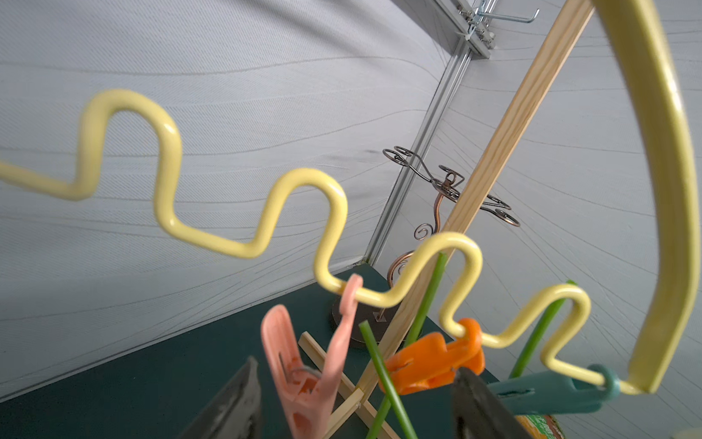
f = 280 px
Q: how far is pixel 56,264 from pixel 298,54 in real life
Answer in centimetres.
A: 35
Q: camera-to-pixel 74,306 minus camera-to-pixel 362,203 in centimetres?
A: -34
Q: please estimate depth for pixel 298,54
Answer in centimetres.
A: 37
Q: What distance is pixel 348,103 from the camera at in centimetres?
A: 48
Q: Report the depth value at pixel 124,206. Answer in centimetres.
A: 33
